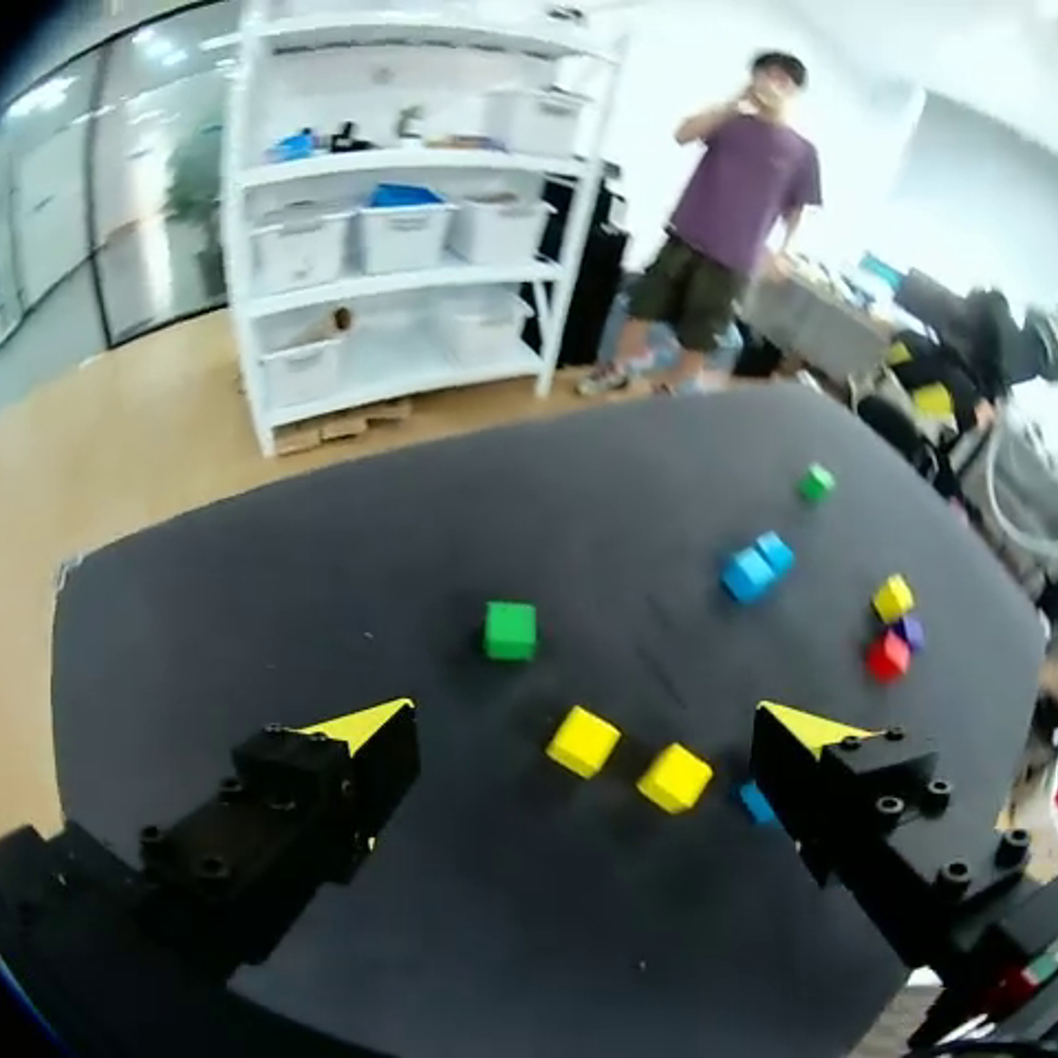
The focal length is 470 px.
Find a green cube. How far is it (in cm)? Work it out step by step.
Location: (510, 627)
Edge pixels: (511, 602), (511, 660)
Apparent span = 660 - 602 = 58 px
True span ≈ 3.9 cm
Depth = focal length * true span / apparent span = 470 * 3.9 / 58 = 31.6 cm
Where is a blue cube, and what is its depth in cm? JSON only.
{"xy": [746, 574], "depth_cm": 37.8}
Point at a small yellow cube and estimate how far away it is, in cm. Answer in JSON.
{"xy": [893, 600], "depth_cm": 40.5}
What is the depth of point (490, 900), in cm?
20.4
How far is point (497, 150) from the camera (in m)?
1.007
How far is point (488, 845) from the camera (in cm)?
22.7
